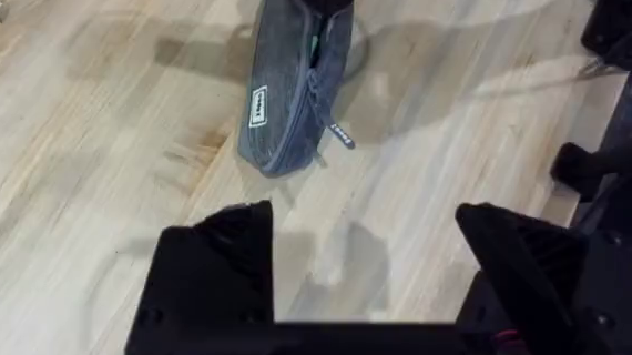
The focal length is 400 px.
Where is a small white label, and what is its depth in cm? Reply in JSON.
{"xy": [260, 103], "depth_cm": 36.1}
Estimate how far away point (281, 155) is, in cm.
35.0
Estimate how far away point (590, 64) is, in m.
0.47
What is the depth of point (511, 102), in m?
0.45
